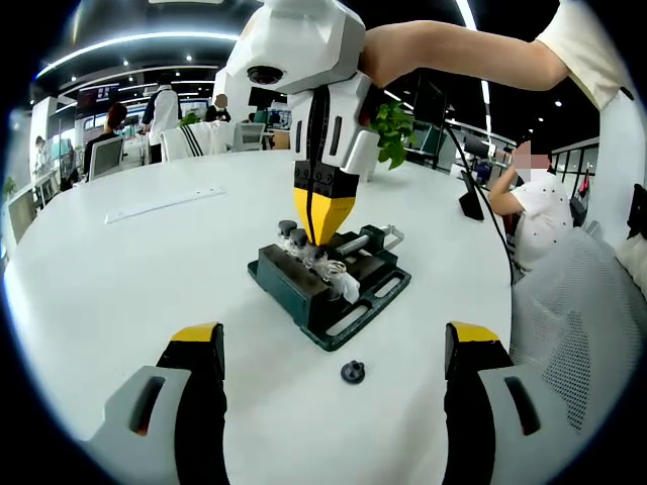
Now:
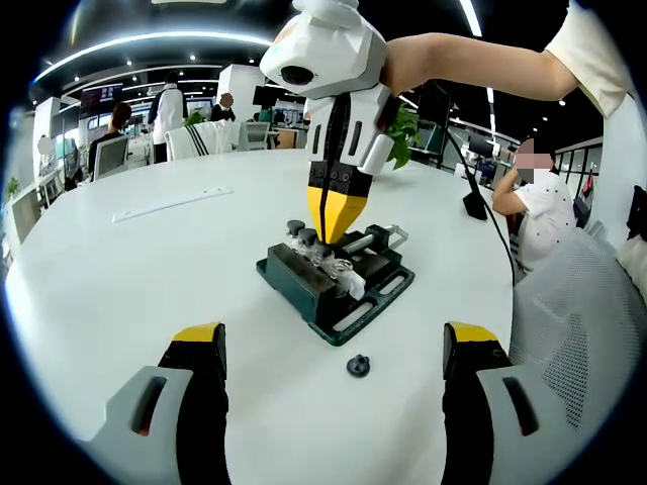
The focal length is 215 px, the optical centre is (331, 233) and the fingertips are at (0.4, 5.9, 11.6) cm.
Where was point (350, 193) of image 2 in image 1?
[334, 195]
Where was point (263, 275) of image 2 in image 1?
[254, 277]
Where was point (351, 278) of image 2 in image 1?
[344, 280]
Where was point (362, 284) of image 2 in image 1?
[356, 286]
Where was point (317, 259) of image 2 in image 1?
[310, 260]
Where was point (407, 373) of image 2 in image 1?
[405, 378]
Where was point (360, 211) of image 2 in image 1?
[348, 213]
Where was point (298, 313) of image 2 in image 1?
[290, 317]
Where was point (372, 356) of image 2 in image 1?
[368, 362]
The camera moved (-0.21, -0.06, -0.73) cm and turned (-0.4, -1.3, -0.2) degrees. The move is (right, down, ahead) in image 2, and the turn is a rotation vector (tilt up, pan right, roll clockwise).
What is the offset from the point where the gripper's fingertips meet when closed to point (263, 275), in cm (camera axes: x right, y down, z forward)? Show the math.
In image 1: (254, 277)
Lens distortion: small
Corrected for the turn = (254, 277) rotated by (0.4, 1.3, 0.2) degrees = (259, 275)
Disparity in x = 259 - 263 = -4 px, too small to triangulate
Depth ≈ 22.9 cm
Right of the camera ≈ -7.7 cm
Down from the camera ≈ 4.7 cm
Offset = (right, down, depth) - fingertips = (-7.7, 4.7, 22.9) - (0.4, 5.9, 11.6) = (-8.1, -1.2, 11.3) cm
Would closing now pinch that exact spot? no
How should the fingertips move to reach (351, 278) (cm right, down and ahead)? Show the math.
In image 1: (344, 280)
Lens distortion: small
Corrected for the turn = (344, 280) rotated by (0.4, 1.3, 0.2) degrees = (349, 279)
Disparity in x = 349 - 351 = -2 px, too small to triangulate
Depth ≈ 18.3 cm
Right of the camera = (x - centre x) × depth / focal length = (351 - 331) × 18.3 / 215 = 1.7 cm
Down from the camera = (y - centre y) × depth / focal length = (278 - 233) × 18.3 / 215 = 3.8 cm
Offset = (right, down, depth) - fingertips = (1.7, 3.8, 18.3) - (0.4, 5.9, 11.6) = (1.3, -2.1, 6.7) cm
Would closing now pinch that exact spot? no
